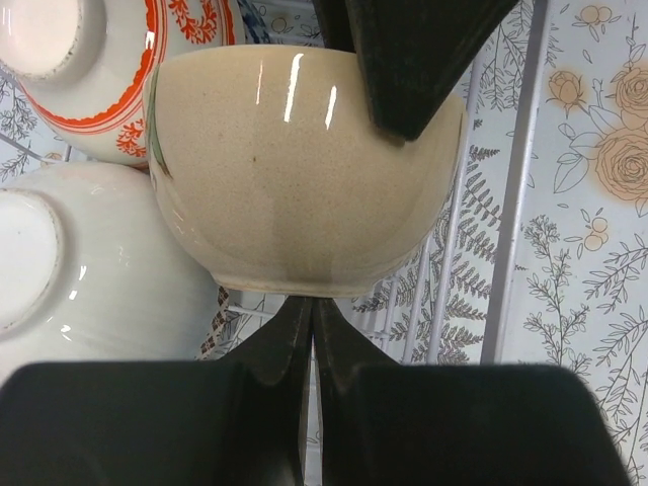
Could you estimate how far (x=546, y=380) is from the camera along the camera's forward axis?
0.033 m

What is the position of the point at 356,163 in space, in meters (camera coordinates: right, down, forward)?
(0.010, -0.021, 0.101)

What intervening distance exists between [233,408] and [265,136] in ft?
0.260

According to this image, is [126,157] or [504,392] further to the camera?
[126,157]

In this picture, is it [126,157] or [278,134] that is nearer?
[278,134]

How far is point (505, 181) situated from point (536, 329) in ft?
0.272

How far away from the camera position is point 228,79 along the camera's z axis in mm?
98

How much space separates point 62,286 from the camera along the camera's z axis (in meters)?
0.137

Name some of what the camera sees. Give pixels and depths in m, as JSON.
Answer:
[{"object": "white bowl", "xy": [92, 263], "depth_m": 0.145}, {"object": "red-patterned bowl", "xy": [133, 61], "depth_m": 0.144}, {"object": "beige bowl", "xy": [305, 182], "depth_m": 0.102}]

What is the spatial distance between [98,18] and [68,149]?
127 mm

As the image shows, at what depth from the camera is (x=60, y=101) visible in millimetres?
146

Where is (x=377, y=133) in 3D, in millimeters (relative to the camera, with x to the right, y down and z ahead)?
(15, -29, 100)

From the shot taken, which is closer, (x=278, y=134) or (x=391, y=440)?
(x=391, y=440)

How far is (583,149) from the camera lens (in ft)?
0.716

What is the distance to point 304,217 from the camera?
0.347ft

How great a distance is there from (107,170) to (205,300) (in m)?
0.071

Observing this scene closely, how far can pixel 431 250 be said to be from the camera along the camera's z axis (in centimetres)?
22.2

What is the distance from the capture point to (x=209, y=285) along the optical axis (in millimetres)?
185
